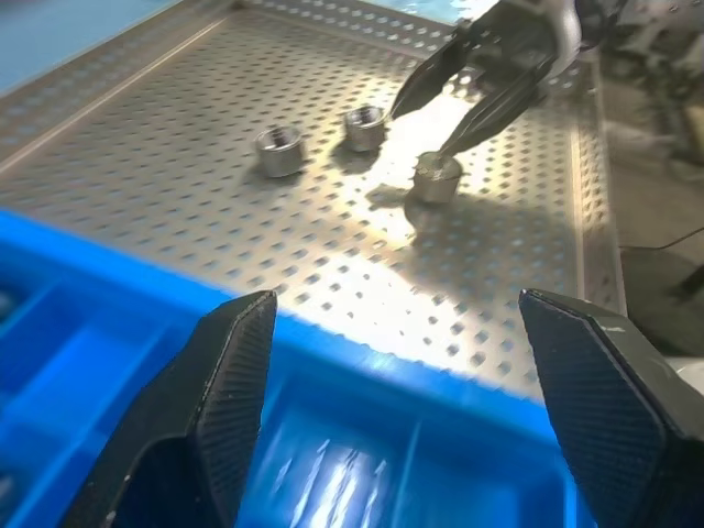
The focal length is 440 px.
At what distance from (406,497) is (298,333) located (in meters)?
0.080

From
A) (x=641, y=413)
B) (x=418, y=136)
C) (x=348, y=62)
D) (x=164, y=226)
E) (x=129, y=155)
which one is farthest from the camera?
(x=348, y=62)

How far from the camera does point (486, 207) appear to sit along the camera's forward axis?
0.331 meters

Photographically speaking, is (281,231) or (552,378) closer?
(552,378)

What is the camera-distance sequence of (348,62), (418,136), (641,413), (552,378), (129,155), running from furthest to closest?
1. (348,62)
2. (418,136)
3. (129,155)
4. (552,378)
5. (641,413)

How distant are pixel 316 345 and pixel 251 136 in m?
0.248

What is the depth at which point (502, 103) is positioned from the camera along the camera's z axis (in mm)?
283

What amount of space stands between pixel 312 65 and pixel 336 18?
88 millimetres

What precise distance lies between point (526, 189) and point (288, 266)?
20.7 cm

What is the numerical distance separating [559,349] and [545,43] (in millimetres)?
263

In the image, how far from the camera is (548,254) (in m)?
0.307

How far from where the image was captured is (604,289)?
0.263m

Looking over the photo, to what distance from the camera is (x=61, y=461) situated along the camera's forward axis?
0.145 m

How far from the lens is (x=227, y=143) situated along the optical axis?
1.143 ft

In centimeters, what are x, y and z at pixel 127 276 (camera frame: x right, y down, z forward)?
(-9.1, 0.4, 17.3)

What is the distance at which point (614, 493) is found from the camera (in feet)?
0.223

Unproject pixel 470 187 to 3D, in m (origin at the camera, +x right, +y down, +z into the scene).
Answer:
(0.092, -0.062, 0.343)

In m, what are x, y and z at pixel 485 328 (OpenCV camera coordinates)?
(0.078, 0.037, 0.256)

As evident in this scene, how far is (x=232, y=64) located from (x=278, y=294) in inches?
11.27

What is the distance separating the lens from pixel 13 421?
156 mm

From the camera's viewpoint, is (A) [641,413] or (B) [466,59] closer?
(A) [641,413]

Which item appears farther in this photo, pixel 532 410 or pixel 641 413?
pixel 532 410

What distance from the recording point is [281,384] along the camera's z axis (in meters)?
0.175
